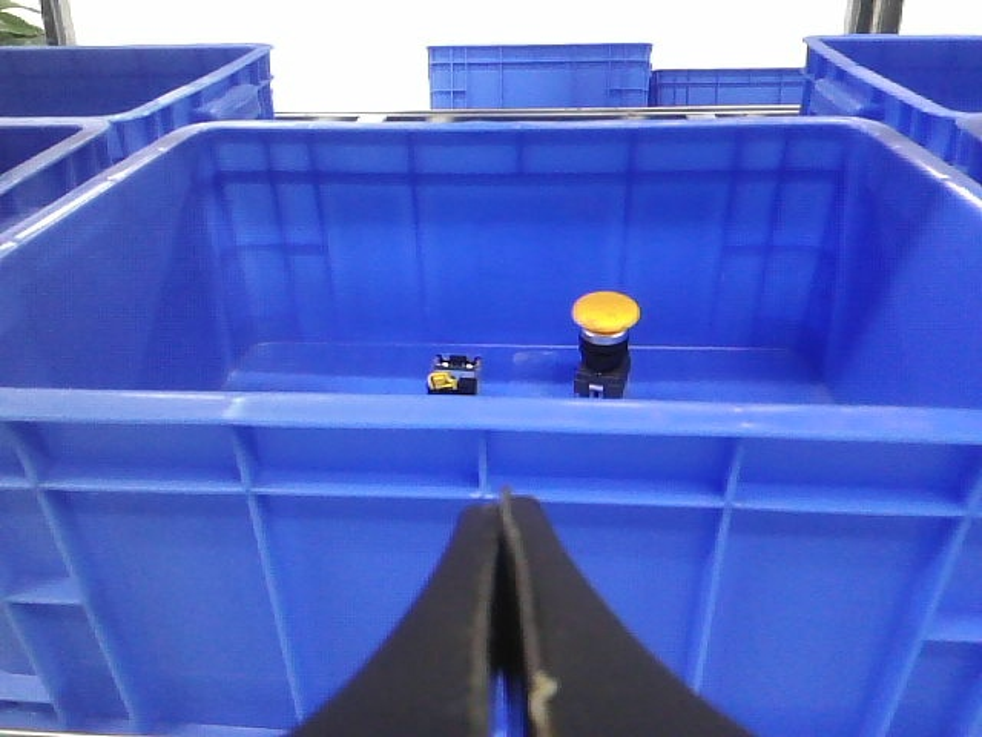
the yellow button distance from lens: 17 in
the yellow button lateral side: right
